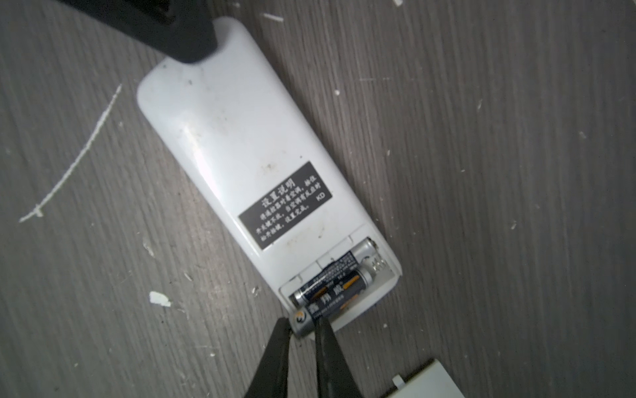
Along the image's horizontal, which way should someone push the seated battery at column 340, row 265 to move it toward the remote, left or right? Return JSON. -> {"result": "left"}
Shifting the seated battery at column 340, row 265 which way, left or right in the camera view, would widen the horizontal gap between it and the remote? Return JSON. -> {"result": "right"}
